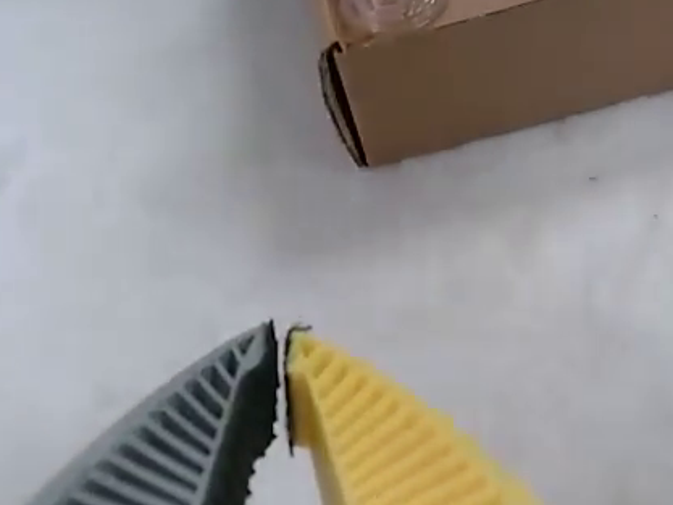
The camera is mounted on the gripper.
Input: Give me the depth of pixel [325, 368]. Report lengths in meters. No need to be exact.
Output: 0.12
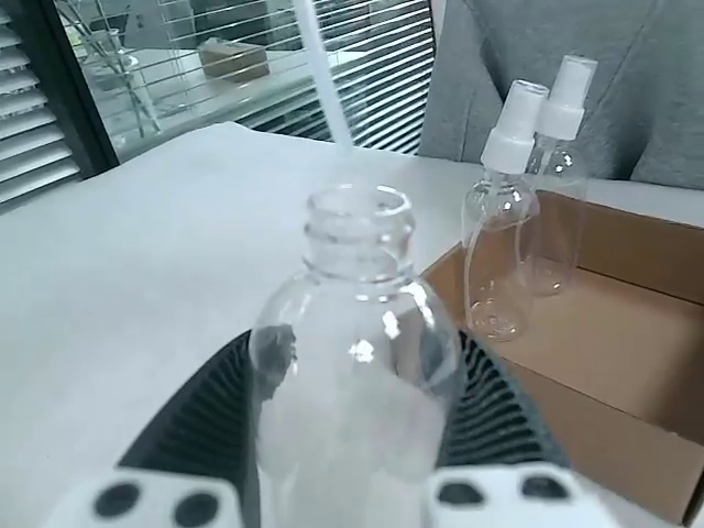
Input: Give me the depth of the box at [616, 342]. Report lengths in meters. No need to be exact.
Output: 0.29
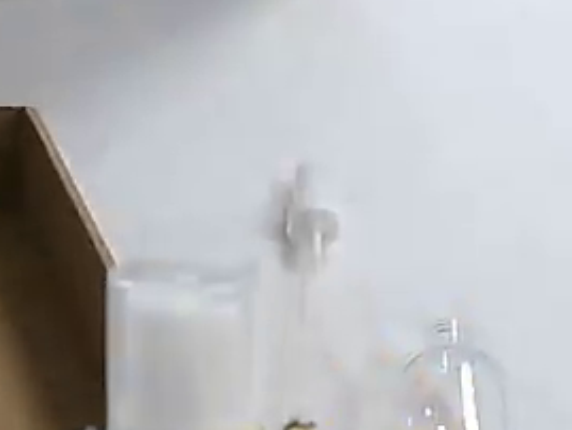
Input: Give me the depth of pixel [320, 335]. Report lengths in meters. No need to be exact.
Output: 0.35
